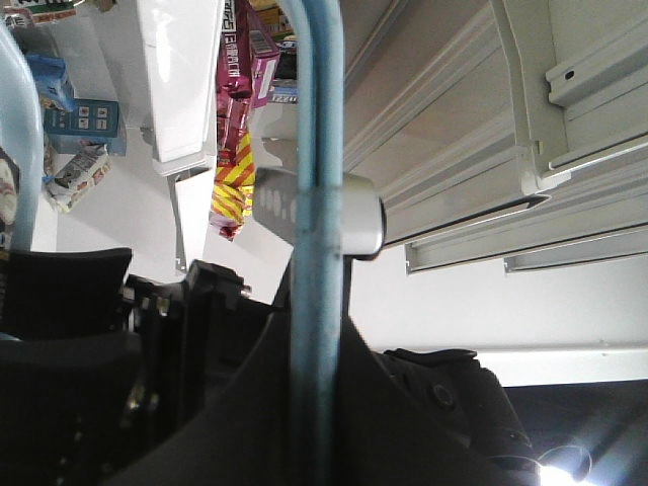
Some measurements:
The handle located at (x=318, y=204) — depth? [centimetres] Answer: Approx. 8.7 centimetres
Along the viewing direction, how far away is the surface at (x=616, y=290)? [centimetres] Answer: Approx. 161.5 centimetres
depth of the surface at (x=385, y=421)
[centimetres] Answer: Approx. 7.2 centimetres
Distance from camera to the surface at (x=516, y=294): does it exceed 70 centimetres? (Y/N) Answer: Y
